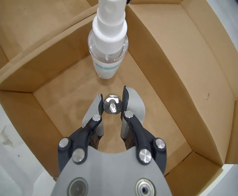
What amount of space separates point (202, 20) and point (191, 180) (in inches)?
14.57

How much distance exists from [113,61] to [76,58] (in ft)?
0.35

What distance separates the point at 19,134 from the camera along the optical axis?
4.09 inches

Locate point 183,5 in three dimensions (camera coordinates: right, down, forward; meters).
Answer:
(0.180, -0.233, 0.199)

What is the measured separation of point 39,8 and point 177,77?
297mm

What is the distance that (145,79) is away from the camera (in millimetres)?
186

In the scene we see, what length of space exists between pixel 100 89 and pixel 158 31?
0.452 ft

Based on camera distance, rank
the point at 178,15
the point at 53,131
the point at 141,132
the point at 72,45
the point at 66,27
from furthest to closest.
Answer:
the point at 178,15, the point at 53,131, the point at 72,45, the point at 66,27, the point at 141,132

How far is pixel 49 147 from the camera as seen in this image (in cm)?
13.0

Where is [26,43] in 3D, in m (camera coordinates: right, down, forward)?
(-0.172, -0.103, 0.165)

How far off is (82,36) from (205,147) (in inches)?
11.34

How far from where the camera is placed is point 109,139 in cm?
17.8

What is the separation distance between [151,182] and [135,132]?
0.110ft

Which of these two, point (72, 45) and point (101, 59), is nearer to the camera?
point (101, 59)

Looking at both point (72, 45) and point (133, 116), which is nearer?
point (133, 116)

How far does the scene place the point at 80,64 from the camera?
0.573 feet

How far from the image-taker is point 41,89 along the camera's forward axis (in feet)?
0.55

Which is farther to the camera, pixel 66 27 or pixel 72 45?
pixel 72 45

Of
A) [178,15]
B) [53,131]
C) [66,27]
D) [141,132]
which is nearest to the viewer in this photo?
[141,132]

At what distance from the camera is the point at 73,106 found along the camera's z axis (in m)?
0.17

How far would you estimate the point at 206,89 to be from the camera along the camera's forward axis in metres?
0.15

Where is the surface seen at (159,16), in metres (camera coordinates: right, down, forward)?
(0.077, -0.133, 0.139)

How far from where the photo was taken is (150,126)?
0.612 ft
